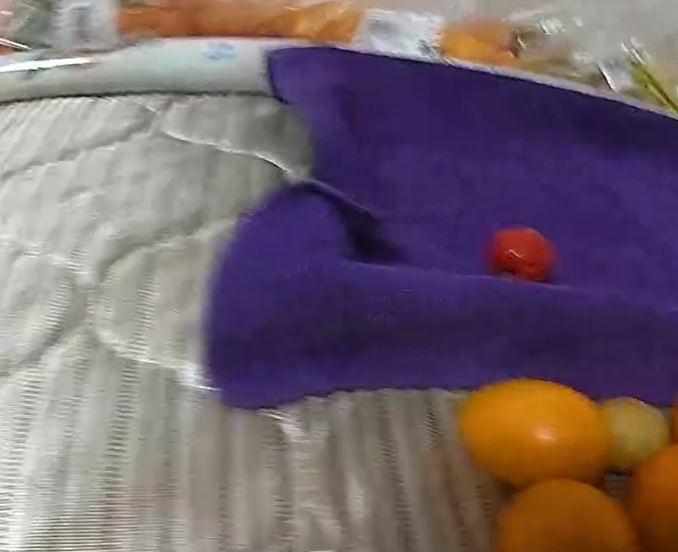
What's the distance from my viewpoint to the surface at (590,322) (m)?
0.175 meters

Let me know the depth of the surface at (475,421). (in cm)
15.8 centimeters

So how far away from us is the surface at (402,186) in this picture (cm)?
27.7 centimeters

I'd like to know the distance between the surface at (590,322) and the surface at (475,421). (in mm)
50 millimeters

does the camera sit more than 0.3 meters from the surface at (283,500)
No

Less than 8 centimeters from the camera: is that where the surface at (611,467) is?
No

